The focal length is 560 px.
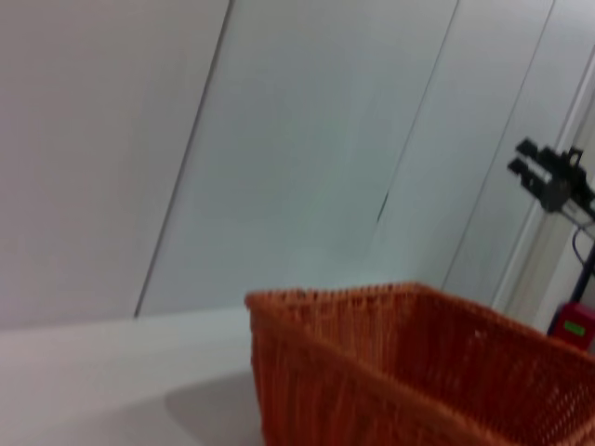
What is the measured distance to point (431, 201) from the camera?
0.90 meters

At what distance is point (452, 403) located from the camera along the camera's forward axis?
636 millimetres

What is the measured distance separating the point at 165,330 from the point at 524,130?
0.75 m

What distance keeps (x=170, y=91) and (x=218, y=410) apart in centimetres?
28.1

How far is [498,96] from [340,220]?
37.1cm

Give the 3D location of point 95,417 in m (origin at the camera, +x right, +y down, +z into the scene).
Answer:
(-0.143, 0.140, 0.417)

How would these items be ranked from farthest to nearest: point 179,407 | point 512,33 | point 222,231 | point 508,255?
point 508,255 > point 512,33 > point 222,231 > point 179,407

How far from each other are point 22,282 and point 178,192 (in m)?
0.16

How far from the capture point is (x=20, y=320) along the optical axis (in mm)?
491

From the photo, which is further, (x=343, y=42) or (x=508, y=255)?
(x=508, y=255)

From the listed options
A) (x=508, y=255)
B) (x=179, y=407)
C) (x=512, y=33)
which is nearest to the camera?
(x=179, y=407)

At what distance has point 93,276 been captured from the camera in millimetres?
524

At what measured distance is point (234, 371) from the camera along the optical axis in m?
0.56

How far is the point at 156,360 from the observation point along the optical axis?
52.8 centimetres

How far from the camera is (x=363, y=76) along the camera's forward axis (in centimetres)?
67.2

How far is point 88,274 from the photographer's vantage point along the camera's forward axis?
1.706 ft

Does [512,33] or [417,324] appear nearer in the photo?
[417,324]

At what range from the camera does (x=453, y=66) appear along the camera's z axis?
793 millimetres

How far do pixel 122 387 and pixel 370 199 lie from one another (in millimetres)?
431

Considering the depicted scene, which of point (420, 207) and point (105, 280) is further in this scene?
point (420, 207)

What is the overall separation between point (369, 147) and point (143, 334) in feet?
1.19

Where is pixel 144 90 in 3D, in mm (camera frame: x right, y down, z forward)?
(-126, -116, 489)

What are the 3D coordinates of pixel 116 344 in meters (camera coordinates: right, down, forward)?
(-0.162, 0.111, 0.530)
